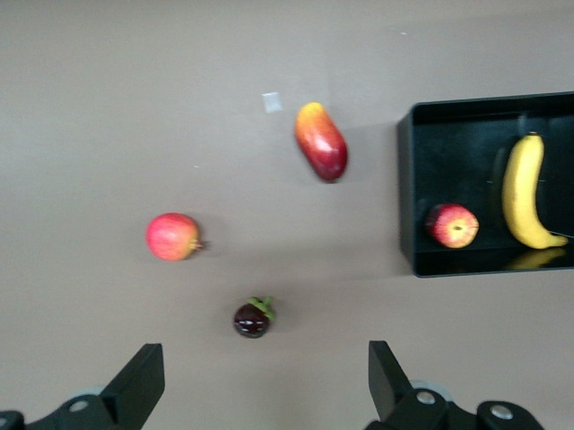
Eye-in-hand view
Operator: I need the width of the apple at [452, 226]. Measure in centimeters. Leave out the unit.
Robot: 7.2
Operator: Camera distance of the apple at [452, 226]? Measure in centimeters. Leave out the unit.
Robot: 51.5
